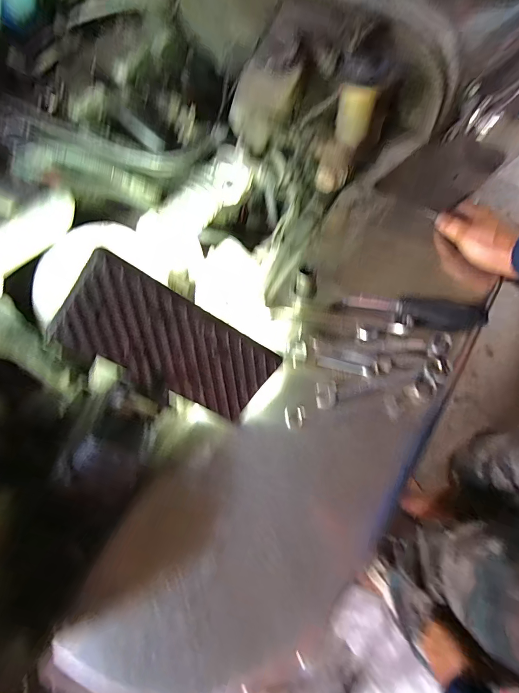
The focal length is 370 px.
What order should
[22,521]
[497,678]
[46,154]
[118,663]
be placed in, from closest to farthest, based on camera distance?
[118,663], [22,521], [497,678], [46,154]

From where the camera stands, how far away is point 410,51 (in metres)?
0.50

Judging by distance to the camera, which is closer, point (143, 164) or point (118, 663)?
point (118, 663)

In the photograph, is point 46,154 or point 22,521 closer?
point 22,521

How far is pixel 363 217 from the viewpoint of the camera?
0.56m

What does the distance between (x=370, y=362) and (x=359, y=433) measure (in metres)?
0.09

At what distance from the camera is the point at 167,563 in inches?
19.38

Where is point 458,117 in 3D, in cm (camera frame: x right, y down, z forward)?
(31.6, -36.2, 58.9)

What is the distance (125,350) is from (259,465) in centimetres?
20.2

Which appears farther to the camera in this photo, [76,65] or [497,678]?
[76,65]

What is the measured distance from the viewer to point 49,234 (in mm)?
420

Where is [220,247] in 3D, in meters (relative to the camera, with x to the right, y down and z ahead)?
(-0.064, -0.164, 0.615)

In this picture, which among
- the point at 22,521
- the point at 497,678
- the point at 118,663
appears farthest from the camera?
the point at 497,678

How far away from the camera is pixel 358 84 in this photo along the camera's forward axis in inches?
17.29

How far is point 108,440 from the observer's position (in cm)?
34.9

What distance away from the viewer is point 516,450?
0.64m

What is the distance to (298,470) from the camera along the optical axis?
1.415 feet

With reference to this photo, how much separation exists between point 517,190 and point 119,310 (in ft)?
5.52

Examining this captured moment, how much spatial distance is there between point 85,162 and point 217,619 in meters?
0.64

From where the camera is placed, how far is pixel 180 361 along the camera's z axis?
0.37 m

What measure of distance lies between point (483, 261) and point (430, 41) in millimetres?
294

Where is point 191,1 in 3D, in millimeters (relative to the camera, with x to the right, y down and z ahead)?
(-128, -645, 696)

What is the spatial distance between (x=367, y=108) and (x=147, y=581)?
639mm
